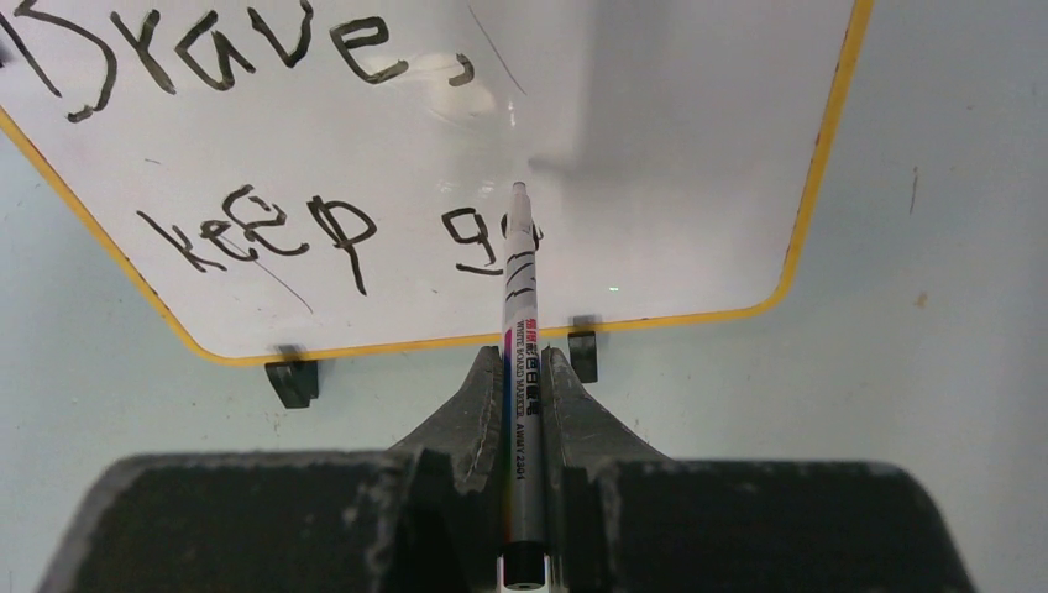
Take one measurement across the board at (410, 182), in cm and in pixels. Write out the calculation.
Physical size ≈ 29.2 cm
Edges: (50, 182), (818, 182)
Apparent size = 818 - 50 = 768 px
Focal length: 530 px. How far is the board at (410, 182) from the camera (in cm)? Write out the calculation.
Distance from the camera = focal length × physical size / apparent size = 530 × 29.2 / 768 = 20.2 cm
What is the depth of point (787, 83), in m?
0.177
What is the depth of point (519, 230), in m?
0.165
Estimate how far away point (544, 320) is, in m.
0.255
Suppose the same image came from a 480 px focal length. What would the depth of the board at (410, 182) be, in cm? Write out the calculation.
Distance from the camera = focal length × physical size / apparent size = 480 × 29.2 / 768 = 18.2 cm
